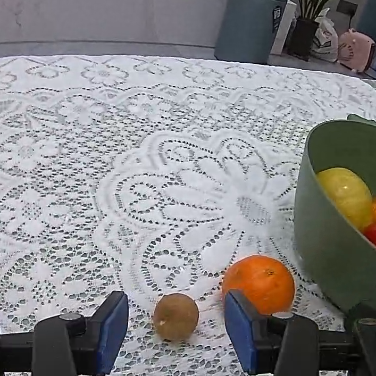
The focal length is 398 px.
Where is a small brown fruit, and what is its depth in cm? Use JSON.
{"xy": [175, 316], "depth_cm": 22.0}
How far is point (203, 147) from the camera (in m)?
0.383
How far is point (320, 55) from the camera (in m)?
2.058
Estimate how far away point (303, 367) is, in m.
0.076
